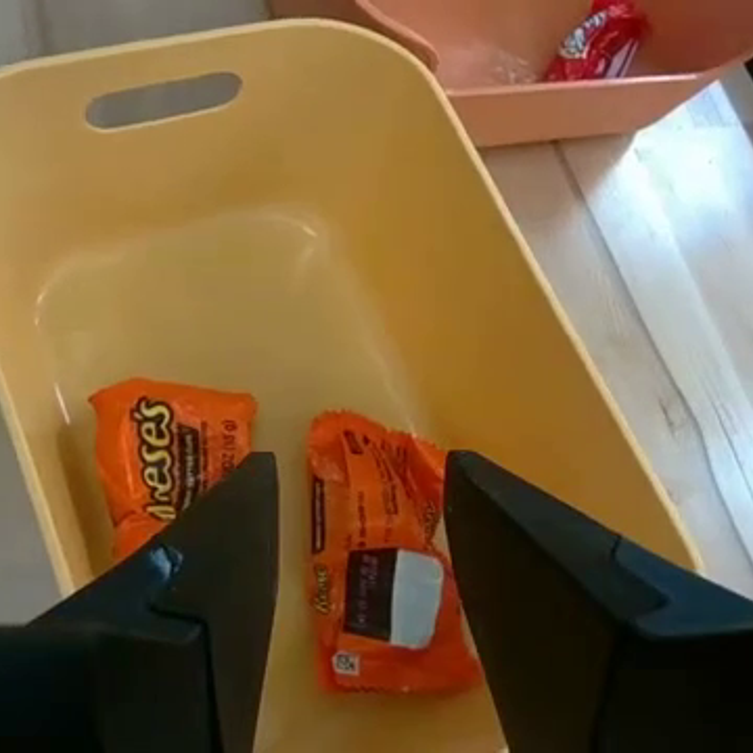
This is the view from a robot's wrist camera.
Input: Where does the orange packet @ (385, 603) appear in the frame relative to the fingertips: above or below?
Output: below
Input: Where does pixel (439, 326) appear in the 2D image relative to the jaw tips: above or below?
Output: above
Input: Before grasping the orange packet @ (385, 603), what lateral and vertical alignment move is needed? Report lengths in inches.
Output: right 0.4 inches / down 3.2 inches
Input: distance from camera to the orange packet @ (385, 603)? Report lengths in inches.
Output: 8.1 inches
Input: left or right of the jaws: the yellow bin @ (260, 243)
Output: left
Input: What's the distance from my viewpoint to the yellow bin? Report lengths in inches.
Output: 10.0 inches
